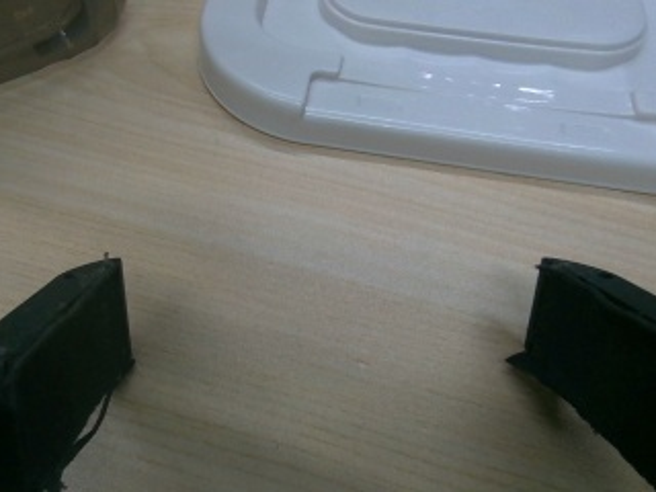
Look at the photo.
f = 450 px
Input: How far would I have to move to get from pixel (179, 146) to pixel (290, 304) in a straight line in inches?
Output: 2.2
Input: Looking at this photo, what's the depth of pixel (408, 195) in inches?
Output: 4.7
Input: Estimate the distance that separates pixel (263, 74) and pixel (115, 115). I need it in inches.
Output: 1.8
